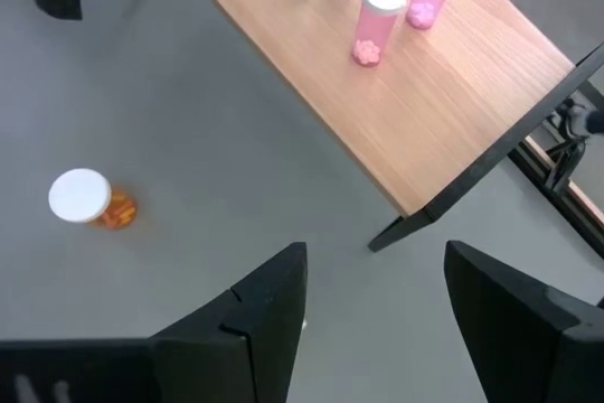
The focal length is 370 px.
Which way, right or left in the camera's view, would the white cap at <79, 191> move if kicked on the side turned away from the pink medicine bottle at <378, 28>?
Right
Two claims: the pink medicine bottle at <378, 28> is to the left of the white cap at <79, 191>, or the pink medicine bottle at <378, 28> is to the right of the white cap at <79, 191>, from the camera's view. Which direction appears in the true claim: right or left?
Right
